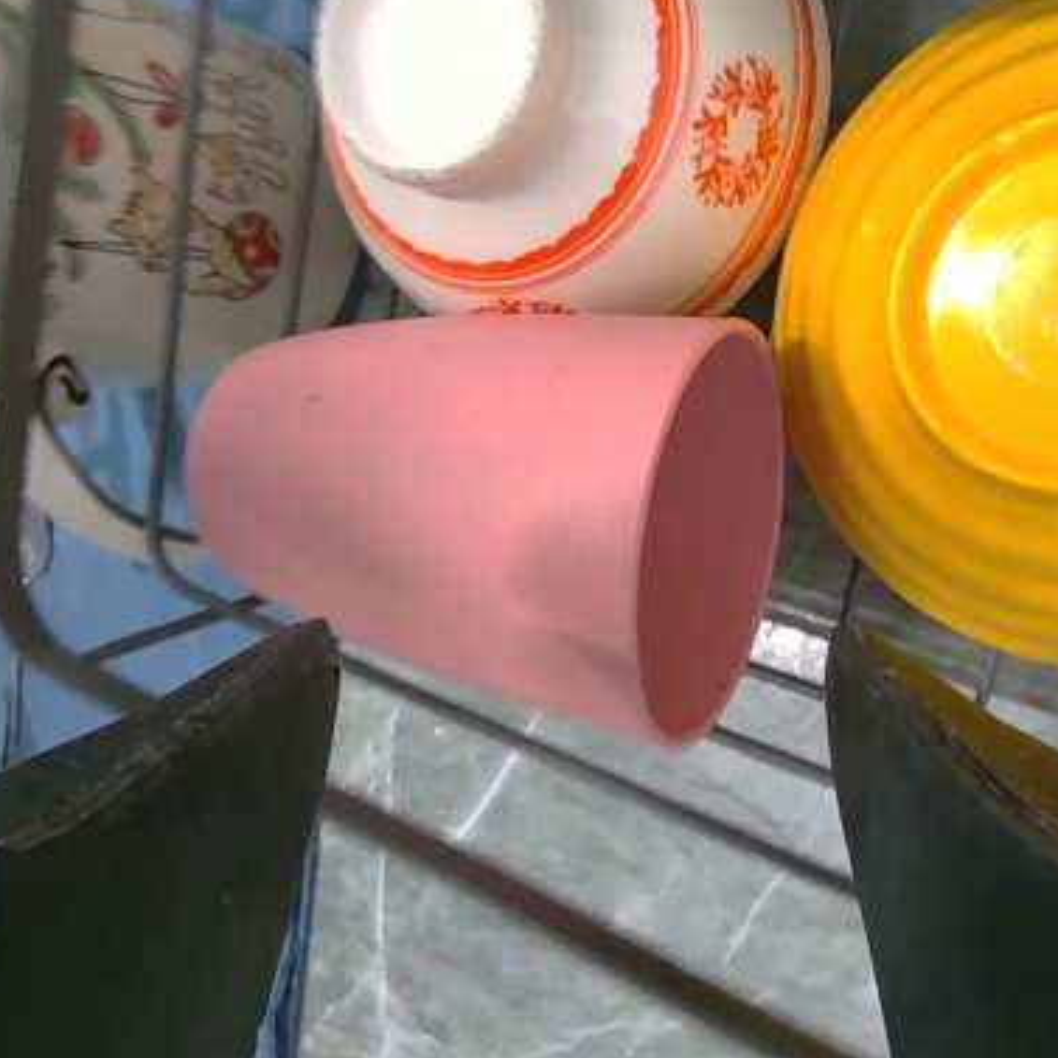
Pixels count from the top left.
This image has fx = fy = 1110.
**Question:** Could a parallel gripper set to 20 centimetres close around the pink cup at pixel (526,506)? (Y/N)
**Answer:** Y

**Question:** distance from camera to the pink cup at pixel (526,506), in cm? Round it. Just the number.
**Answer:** 17

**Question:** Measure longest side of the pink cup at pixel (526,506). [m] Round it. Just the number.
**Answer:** 0.11

